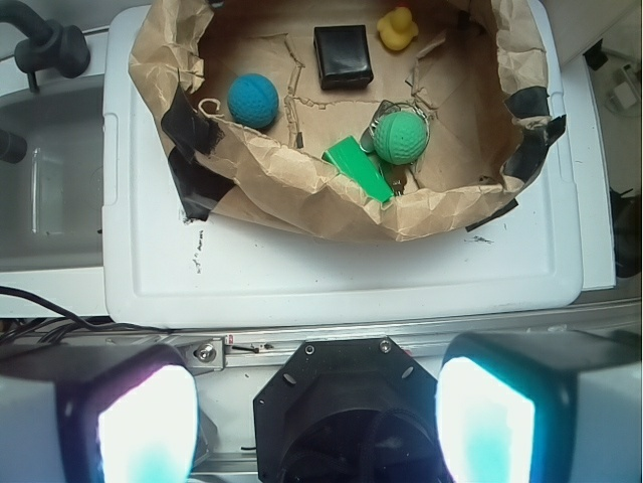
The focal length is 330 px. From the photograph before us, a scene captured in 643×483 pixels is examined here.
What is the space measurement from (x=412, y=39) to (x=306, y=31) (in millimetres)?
92

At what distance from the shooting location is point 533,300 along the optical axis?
0.266 metres

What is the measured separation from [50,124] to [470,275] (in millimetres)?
396

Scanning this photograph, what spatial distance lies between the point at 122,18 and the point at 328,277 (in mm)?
293

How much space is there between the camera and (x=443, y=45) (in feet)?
0.911

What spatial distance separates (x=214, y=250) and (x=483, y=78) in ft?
0.883

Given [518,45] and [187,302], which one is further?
[187,302]

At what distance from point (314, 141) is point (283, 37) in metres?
0.097

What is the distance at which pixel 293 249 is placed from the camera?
27.0 cm

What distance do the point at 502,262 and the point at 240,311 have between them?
219 millimetres

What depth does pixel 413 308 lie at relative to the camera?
267mm

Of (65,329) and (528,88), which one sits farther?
(65,329)

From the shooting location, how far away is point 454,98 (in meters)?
0.279

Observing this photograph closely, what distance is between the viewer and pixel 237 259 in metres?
0.271

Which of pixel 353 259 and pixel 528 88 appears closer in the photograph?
pixel 528 88

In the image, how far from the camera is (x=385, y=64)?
28.2 cm

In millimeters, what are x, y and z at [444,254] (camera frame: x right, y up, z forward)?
(113, -6, 268)

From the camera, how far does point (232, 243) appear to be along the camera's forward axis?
271mm

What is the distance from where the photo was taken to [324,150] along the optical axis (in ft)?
0.924

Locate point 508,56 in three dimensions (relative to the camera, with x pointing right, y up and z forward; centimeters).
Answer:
(12.1, 11.3, 18.6)

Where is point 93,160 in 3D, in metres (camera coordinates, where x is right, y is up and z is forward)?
(-0.188, 0.076, 0.285)
